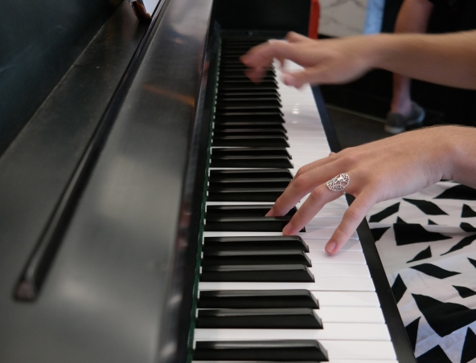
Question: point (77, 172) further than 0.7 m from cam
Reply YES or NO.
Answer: NO.

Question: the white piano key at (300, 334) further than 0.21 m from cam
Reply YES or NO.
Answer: YES.

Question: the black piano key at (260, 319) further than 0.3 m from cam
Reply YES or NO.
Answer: YES.

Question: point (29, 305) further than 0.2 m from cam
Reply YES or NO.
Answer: YES.

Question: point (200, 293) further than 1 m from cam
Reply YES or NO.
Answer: NO.

